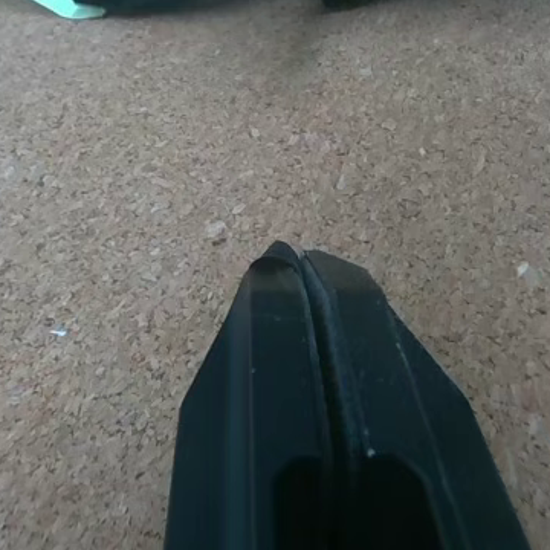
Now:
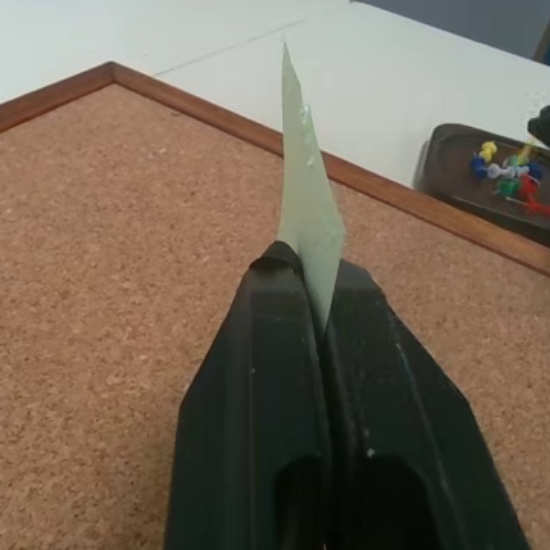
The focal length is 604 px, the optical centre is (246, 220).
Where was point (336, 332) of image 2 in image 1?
on the gripper
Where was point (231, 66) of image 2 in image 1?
out of view
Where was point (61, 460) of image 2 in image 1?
[103, 128]
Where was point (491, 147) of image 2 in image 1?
out of view
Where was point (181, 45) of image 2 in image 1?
out of view
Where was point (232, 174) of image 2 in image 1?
out of view
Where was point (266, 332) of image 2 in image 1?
on the gripper
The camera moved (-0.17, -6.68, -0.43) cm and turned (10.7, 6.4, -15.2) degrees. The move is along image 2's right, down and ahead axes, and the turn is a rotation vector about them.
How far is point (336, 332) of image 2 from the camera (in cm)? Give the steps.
Match in image 1: it moves with the camera, so can't triangulate
Depth ≈ 7.0 cm
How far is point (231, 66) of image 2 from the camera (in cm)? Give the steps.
Match in image 1: out of view, so can't triangulate
Depth ≈ 38.9 cm
